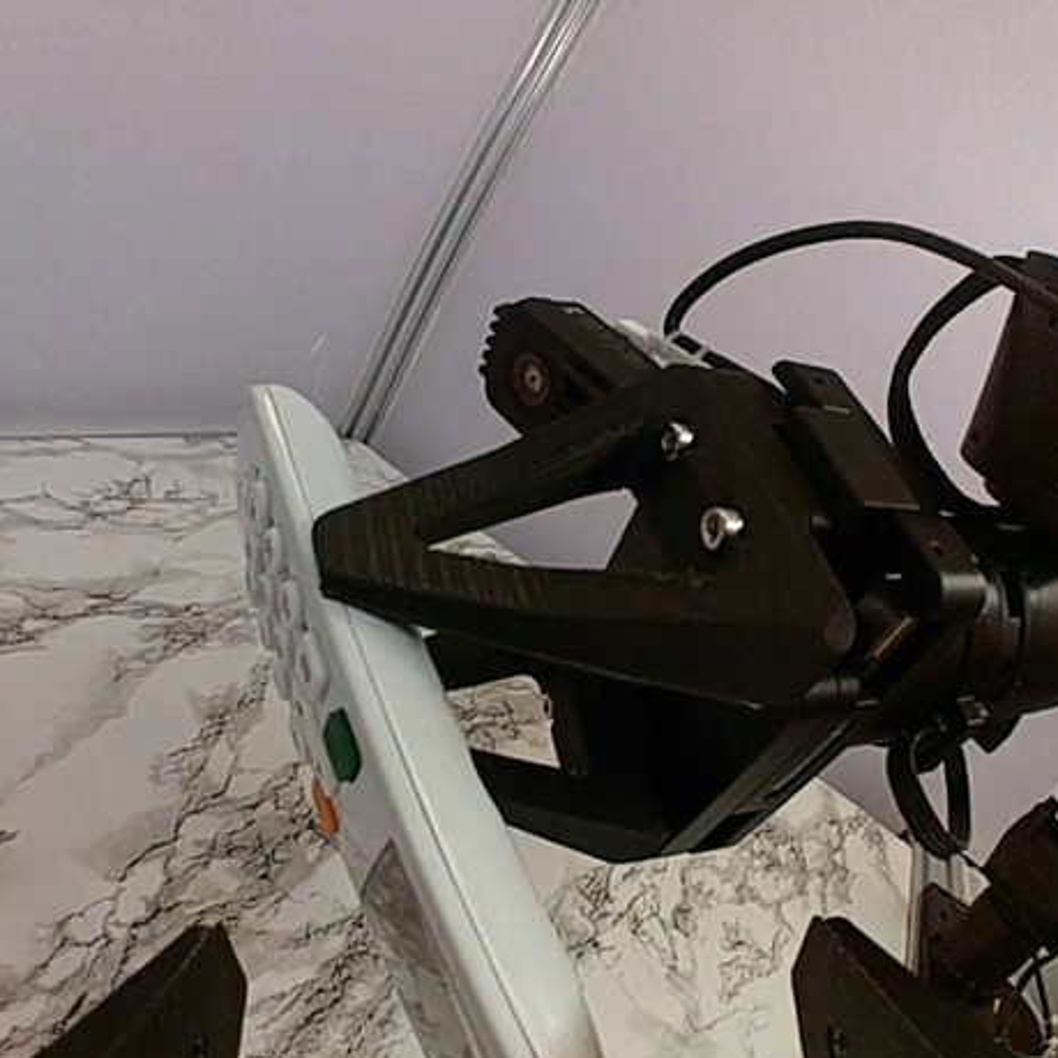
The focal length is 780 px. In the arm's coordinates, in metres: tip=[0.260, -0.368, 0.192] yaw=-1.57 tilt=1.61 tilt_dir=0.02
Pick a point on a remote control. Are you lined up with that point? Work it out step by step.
Remote control: pixel (466, 939)
Going straight down, the gripper lands at: (518, 973)
Gap right in the image ≈ -0.010 m
Gap up in the image ≈ -0.001 m
Image right, in the arm's axes = (cos(yaw), sin(yaw)) = (cos(-1.57), sin(-1.57)) = (0.001, -1.000)
Image up, in the arm's axes = (-sin(yaw), cos(yaw)) = (1.000, 0.001)
Move = gap right · image right + gap up · image up = -0.010 · (0.001, -1.000) + (-0.001) · (1.000, 0.001) = (-0.001, 0.010) m
Goal = tip + move = (0.260, -0.368) + (-0.001, 0.010) = (0.259, -0.358) m
Length of the move = √((-0.001)² + 0.010²) = 0.010 m
Lined up (within 0.02 m)? 0.010 < 0.02, so yes
